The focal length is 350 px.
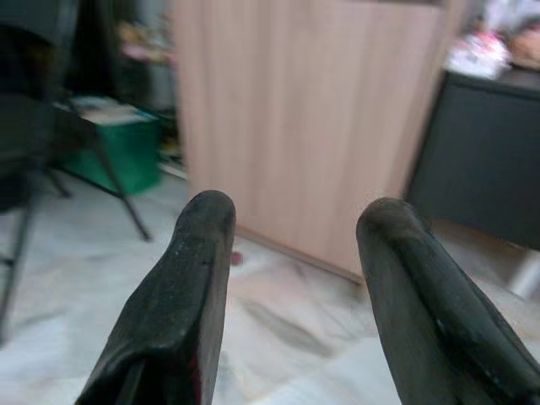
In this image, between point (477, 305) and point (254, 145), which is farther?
point (254, 145)

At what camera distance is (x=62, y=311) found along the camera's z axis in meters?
0.81

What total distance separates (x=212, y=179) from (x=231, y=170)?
80 millimetres

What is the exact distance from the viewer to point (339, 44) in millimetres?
599

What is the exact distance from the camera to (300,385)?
2.342ft

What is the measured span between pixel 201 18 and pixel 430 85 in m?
0.47

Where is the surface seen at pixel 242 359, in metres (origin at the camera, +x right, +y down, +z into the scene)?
(-0.066, 0.347, 0.751)

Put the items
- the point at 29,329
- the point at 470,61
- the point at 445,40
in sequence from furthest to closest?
1. the point at 29,329
2. the point at 470,61
3. the point at 445,40

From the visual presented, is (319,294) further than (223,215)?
Yes

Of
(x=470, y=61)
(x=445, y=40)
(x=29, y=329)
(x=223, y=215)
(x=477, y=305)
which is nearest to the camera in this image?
(x=477, y=305)

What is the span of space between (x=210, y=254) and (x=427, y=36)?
590 millimetres

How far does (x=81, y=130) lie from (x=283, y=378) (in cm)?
71.5

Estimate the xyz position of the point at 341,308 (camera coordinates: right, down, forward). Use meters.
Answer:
(0.174, 0.272, 0.869)

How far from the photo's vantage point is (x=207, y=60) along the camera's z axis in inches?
29.64

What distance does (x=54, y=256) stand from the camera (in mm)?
948

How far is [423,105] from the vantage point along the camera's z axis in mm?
586

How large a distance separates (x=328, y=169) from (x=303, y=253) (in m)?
0.27

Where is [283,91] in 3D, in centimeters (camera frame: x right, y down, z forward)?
(2.3, -22.4, 69.9)

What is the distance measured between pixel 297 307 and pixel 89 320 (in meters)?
0.50

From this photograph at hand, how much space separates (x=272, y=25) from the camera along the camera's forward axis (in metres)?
0.64

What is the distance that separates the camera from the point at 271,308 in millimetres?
859

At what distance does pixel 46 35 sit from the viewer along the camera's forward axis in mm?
735
